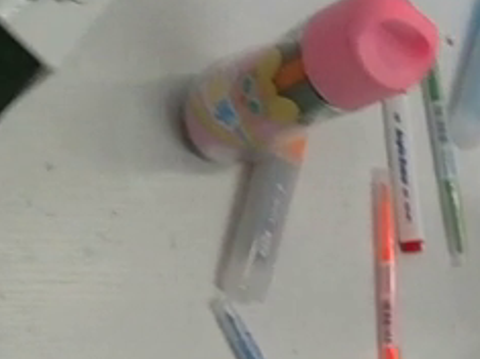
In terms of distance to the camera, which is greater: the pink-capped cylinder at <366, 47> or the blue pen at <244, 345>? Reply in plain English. The blue pen is more distant.
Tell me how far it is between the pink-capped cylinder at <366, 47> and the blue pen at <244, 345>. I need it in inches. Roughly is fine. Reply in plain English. Around 6 inches, point to point.
